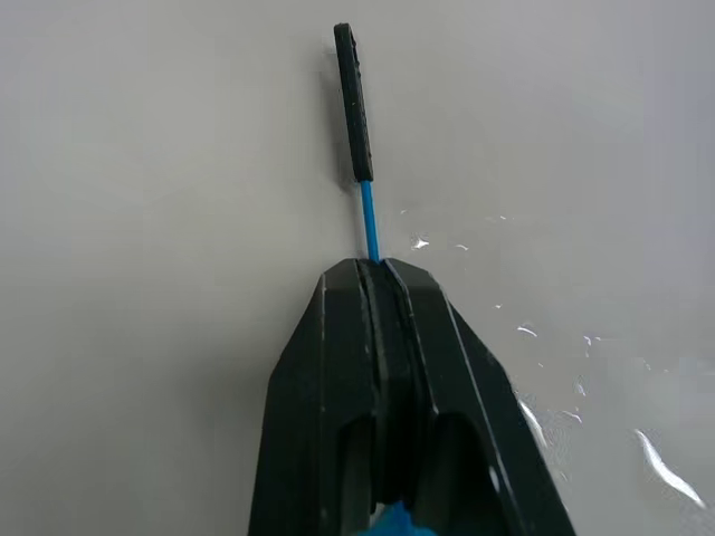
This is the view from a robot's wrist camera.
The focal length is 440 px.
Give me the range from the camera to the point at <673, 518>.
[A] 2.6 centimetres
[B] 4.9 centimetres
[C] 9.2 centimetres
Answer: C
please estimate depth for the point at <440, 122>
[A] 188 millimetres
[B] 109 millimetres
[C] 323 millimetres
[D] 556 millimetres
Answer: B
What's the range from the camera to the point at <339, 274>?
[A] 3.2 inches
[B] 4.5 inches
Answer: A
